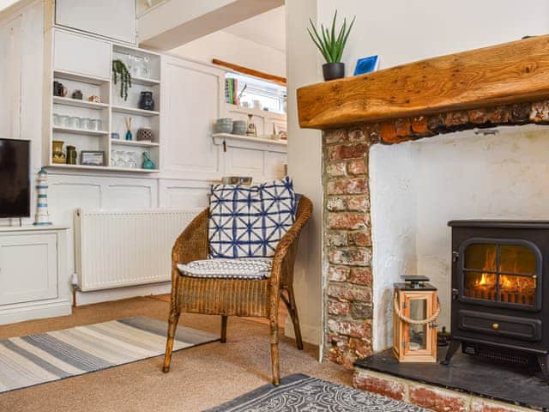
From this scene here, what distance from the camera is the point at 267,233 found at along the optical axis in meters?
2.58

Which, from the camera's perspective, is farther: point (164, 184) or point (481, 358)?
point (164, 184)

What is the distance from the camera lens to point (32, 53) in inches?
147

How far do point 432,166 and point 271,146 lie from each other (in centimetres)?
315

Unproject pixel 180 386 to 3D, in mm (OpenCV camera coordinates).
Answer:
(-406, 780, 2111)

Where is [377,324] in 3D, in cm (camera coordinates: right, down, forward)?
(46, 54, 222)

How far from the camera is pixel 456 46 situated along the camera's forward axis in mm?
1943

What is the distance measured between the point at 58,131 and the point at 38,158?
0.26 metres

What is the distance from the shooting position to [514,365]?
192 centimetres

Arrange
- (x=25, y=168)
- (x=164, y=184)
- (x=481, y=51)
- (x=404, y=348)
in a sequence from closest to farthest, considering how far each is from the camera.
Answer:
(x=481, y=51) < (x=404, y=348) < (x=25, y=168) < (x=164, y=184)

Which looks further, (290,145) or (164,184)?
(164,184)

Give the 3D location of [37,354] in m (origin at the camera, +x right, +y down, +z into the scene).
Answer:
(-1.26, 0.78, 2.59)

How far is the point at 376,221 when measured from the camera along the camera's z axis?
7.38 feet

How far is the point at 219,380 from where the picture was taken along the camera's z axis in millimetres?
2184

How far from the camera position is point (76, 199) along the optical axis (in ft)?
12.9

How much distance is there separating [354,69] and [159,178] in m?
2.63

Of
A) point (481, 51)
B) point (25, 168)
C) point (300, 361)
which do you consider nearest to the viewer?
point (481, 51)

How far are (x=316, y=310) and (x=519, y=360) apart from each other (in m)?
1.16

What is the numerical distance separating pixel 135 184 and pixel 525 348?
3.37 meters

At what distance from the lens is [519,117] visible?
1802 millimetres

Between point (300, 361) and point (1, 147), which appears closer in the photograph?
point (300, 361)

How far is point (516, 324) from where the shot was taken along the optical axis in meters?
1.81

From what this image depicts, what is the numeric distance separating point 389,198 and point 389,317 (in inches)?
21.9
